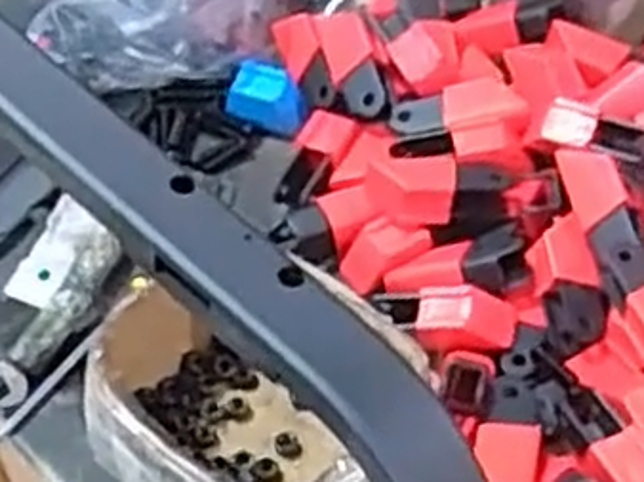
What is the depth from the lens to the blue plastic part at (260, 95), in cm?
83.3
